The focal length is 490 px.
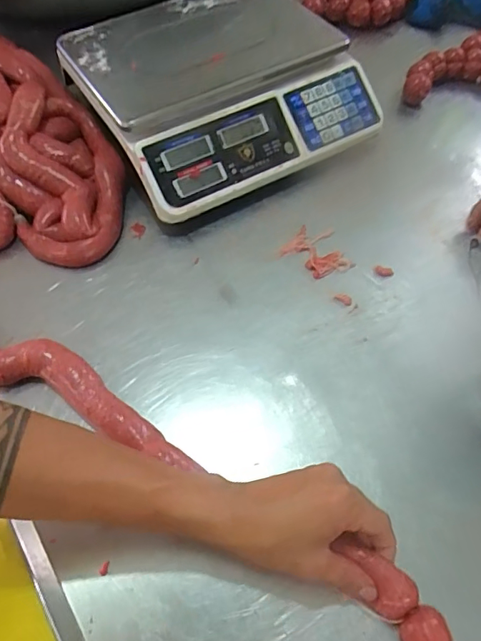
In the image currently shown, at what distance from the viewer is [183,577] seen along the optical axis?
1.299ft

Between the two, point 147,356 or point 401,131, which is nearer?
point 147,356

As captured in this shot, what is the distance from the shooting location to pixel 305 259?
567mm

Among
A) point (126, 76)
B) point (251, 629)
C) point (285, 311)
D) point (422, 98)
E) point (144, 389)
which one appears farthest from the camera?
point (422, 98)

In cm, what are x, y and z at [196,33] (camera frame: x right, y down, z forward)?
(-6.4, -41.0, 70.8)

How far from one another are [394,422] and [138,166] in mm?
400

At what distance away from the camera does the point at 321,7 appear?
2.707ft

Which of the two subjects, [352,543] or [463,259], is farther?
[463,259]

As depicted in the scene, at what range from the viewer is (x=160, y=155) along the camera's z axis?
55.7cm

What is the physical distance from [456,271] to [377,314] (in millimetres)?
113

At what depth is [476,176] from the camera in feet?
2.129

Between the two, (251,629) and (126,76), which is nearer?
(251,629)

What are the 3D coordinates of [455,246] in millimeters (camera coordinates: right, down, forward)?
(255, -87, 583)

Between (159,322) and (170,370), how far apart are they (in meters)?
0.064

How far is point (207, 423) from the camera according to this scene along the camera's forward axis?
0.473 m

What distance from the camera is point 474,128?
0.696 meters

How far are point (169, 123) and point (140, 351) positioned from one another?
0.263 metres

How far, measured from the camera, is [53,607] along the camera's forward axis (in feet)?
1.274

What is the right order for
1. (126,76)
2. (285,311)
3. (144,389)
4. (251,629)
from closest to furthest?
(251,629) < (144,389) < (285,311) < (126,76)

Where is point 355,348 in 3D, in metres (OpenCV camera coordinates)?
(0.120, 0.029, 0.510)

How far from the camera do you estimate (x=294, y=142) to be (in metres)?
0.611

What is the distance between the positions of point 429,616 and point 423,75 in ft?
2.174
